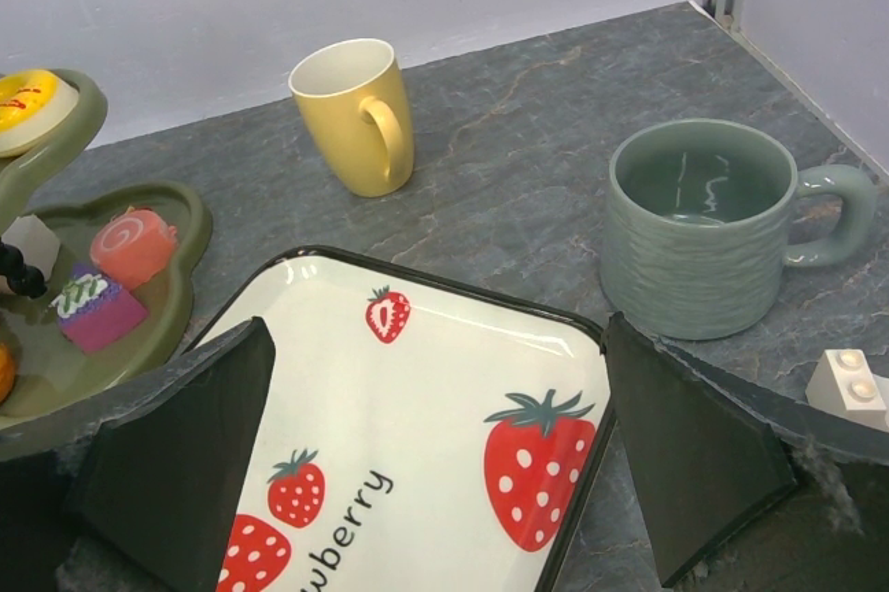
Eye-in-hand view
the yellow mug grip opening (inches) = 3.0
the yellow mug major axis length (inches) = 4.8
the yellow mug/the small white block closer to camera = small white block
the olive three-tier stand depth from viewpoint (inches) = 17.0
